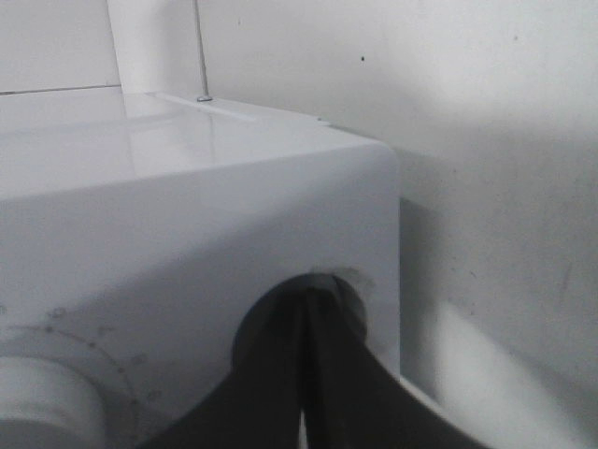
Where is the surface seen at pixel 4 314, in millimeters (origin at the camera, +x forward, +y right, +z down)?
(83, -52, 19)

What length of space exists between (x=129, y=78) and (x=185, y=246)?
0.729 m

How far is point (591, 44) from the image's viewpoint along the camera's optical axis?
8.2 centimetres

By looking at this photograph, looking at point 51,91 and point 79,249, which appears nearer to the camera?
point 79,249

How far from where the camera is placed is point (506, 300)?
0.364 feet

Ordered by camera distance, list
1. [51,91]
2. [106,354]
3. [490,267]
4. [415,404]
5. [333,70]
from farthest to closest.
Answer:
1. [51,91]
2. [333,70]
3. [490,267]
4. [106,354]
5. [415,404]

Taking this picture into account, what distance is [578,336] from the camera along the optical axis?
3.73 inches

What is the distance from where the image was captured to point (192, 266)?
0.096 metres

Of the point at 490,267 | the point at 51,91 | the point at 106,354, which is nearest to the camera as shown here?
the point at 106,354

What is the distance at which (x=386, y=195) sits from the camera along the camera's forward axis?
11.3 cm

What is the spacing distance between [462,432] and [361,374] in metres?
0.020

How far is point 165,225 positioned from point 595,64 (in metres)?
0.084

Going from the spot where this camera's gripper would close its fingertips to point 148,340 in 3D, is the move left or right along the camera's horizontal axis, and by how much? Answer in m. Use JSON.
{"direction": "left", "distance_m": 0.031}

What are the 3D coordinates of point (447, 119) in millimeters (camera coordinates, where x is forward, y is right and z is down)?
(119, 38, -22)

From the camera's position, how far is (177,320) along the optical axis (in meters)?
0.097

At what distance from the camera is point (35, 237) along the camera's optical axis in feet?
0.272

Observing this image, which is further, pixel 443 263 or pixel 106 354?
pixel 443 263

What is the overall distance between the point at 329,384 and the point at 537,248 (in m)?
0.056

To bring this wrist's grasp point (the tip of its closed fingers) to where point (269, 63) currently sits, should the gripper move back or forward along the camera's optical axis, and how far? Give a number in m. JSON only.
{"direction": "forward", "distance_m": 0.102}

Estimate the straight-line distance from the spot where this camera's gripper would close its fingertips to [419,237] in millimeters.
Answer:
45

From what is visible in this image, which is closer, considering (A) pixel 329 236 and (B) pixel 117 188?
(B) pixel 117 188

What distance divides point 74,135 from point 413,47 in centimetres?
10.5

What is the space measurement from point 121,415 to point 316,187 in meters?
0.063

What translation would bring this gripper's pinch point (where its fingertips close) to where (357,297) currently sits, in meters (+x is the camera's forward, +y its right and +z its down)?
(-0.006, 0.014, -0.009)

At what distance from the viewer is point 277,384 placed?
0.076 m

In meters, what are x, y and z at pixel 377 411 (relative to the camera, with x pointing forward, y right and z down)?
(0.068, 0.011, 0.030)

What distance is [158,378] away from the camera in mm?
98
